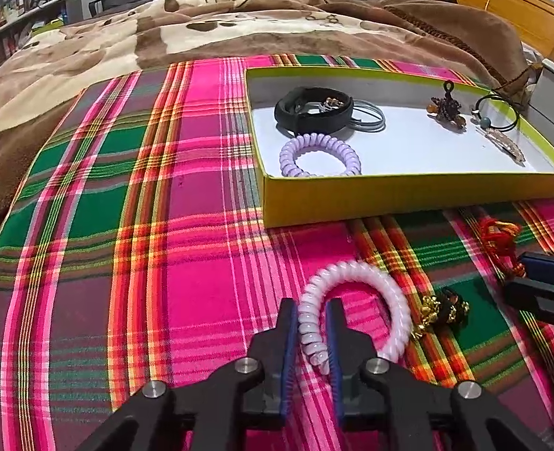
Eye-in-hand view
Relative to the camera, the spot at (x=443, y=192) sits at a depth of 0.157 metres.
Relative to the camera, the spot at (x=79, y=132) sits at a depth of 0.224 metres.
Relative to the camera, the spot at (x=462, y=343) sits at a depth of 0.116 metres.
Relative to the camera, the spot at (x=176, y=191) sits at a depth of 0.176 metres.
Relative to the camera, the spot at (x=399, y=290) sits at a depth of 0.128 metres.
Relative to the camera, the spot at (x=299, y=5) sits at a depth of 0.843 metres.
